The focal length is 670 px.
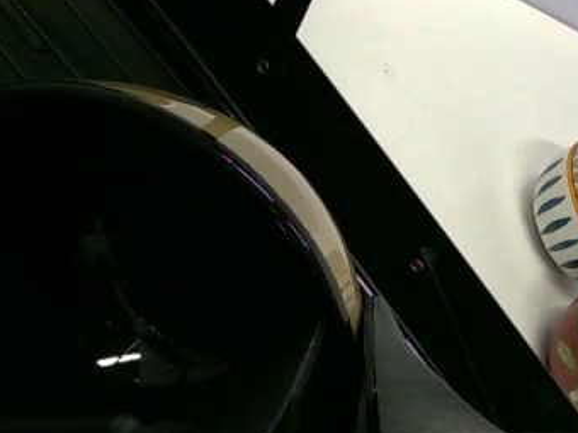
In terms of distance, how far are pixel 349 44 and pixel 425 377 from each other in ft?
1.203

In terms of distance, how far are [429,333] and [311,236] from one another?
0.167 meters

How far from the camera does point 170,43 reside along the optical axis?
28.6 centimetres

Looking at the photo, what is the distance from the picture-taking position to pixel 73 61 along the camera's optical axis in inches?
10.99

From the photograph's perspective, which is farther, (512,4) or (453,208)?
(512,4)

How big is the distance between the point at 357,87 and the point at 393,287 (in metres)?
0.189

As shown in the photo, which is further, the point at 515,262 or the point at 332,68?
the point at 515,262

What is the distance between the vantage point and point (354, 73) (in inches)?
16.82

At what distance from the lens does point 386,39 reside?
462mm

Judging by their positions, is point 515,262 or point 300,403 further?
point 515,262

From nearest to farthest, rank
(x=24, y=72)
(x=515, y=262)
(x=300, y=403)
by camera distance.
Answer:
(x=300, y=403)
(x=24, y=72)
(x=515, y=262)

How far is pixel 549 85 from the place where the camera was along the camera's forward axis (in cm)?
58.5

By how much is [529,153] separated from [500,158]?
1.73 inches

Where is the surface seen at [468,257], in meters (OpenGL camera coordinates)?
(0.117, -0.026, -0.421)

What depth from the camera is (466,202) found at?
1.451 feet

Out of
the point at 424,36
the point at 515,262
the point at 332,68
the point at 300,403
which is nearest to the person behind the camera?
the point at 300,403

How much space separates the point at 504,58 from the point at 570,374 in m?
0.288

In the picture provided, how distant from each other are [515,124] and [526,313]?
16.8 cm

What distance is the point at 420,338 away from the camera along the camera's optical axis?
0.276 m

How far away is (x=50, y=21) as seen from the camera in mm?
279

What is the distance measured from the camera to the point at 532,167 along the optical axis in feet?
1.680

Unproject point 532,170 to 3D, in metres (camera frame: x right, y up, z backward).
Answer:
(0.195, 0.037, -0.511)

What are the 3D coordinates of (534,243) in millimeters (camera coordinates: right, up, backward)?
(181, -20, -470)
